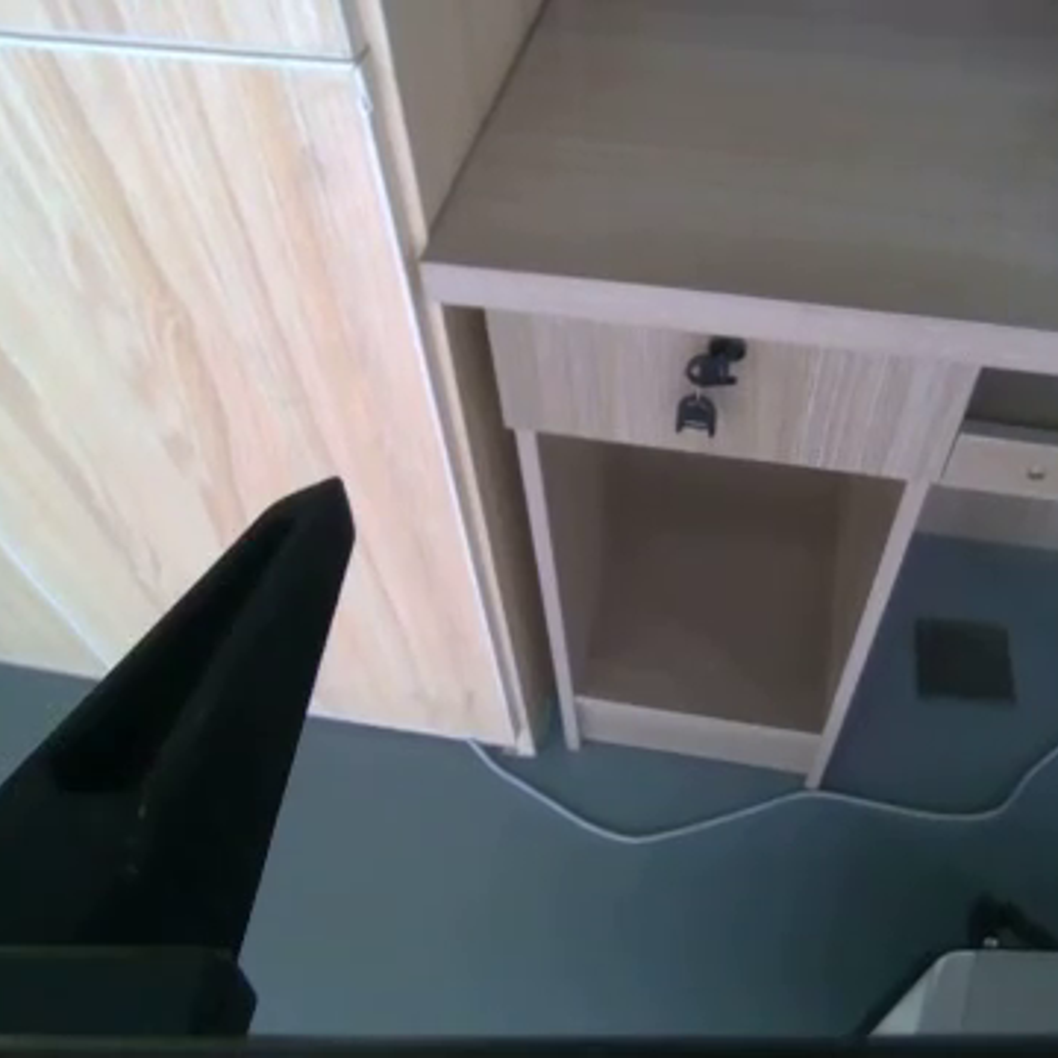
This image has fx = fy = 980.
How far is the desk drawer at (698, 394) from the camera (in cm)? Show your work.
Physical size ≈ 29.4 cm
Endpoints: (497, 372), (953, 423)
Size in pixels = √((953 − 497)² + (423 − 372)²) = 459 px
Distance from the camera = focal length × physical size / size in pixels = 980 × 29.4 / 459 = 62.8 cm
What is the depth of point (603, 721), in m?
1.078
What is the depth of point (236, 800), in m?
0.098
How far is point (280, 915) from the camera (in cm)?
102.0
